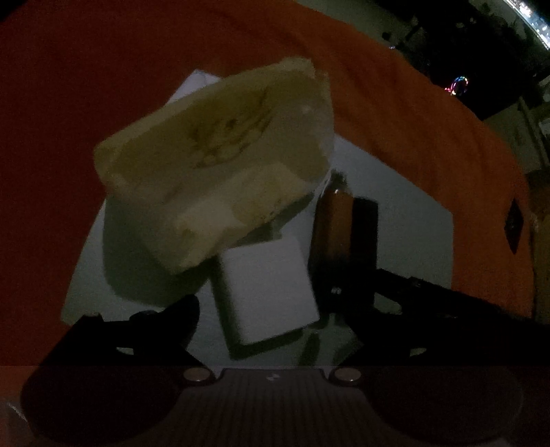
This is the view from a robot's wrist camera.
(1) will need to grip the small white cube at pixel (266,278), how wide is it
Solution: The small white cube at pixel (266,278) measures 2 inches across.
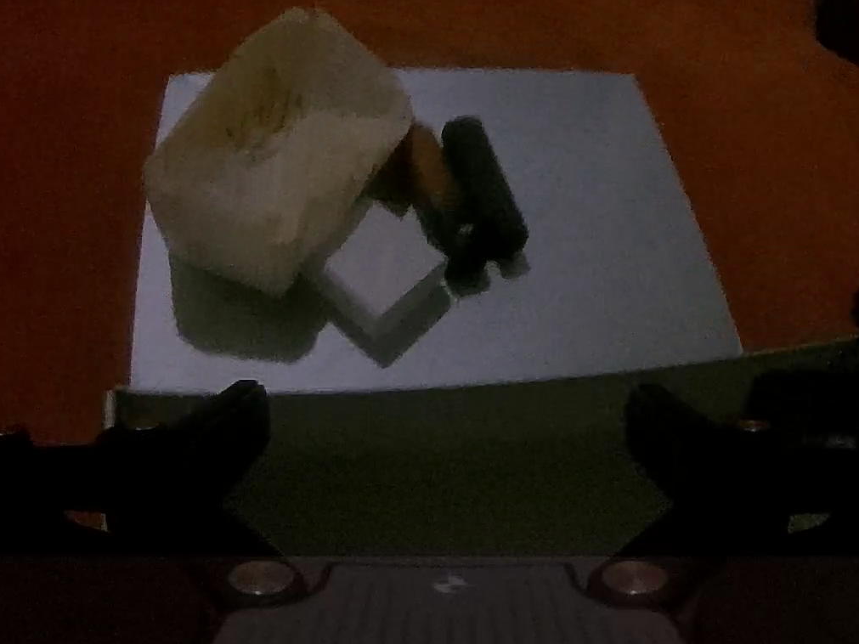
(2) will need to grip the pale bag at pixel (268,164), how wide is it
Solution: The pale bag at pixel (268,164) measures 4 inches across.
